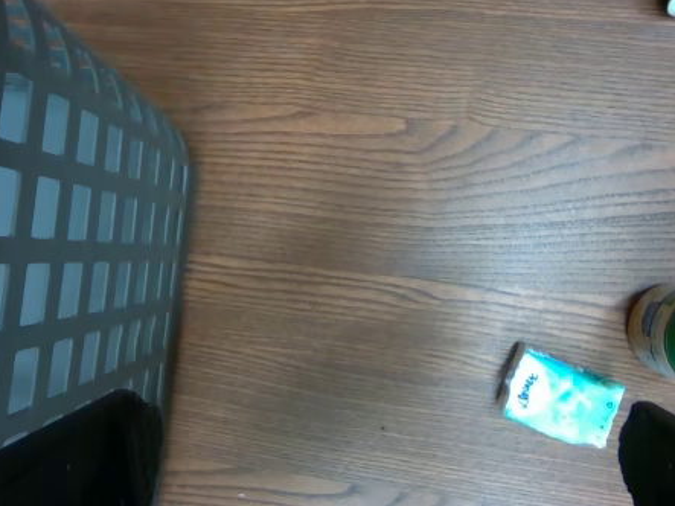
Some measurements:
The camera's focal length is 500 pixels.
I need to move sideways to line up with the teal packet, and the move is 12.2 centimetres right.
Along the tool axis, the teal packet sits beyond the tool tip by 19.1 centimetres.
